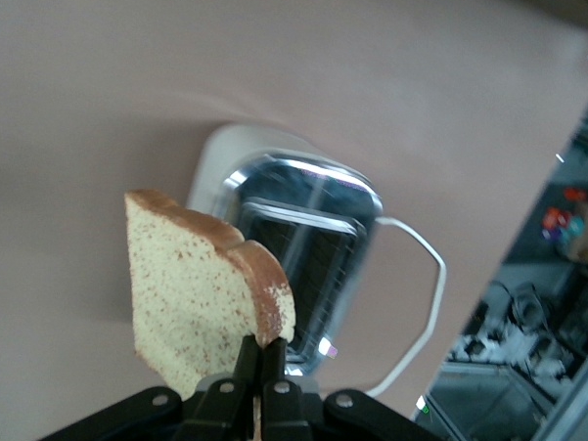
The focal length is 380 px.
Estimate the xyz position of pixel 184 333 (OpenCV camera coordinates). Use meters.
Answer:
(-0.056, 0.058, 0.192)

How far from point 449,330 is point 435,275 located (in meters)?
0.140

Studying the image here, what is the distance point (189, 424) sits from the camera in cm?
9.3

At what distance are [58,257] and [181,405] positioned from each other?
416 mm

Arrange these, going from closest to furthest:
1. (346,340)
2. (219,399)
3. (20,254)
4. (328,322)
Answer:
(219,399) < (328,322) < (20,254) < (346,340)

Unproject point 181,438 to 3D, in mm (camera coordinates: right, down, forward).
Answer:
(-26, 51, 88)

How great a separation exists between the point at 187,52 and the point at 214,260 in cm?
32.8

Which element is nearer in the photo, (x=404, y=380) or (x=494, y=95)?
(x=494, y=95)

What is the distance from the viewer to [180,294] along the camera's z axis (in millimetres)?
188

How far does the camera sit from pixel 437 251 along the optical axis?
62.6 cm

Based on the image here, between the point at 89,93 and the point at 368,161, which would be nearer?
the point at 89,93

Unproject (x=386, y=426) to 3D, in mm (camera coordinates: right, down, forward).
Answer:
(24, 54, 97)

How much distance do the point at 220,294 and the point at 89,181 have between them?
1.116 feet

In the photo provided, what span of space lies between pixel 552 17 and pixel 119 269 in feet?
2.235

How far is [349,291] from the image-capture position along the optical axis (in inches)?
15.00

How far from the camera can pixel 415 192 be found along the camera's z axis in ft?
1.866

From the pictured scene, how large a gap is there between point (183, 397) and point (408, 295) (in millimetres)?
511

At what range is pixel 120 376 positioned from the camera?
0.534 metres

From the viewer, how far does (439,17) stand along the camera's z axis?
48.1cm

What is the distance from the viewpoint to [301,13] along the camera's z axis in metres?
0.430

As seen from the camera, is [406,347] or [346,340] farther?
[406,347]

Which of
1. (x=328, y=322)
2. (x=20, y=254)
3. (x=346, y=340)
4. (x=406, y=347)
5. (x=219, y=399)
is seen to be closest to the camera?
(x=219, y=399)

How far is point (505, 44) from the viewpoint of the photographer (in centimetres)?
52.4
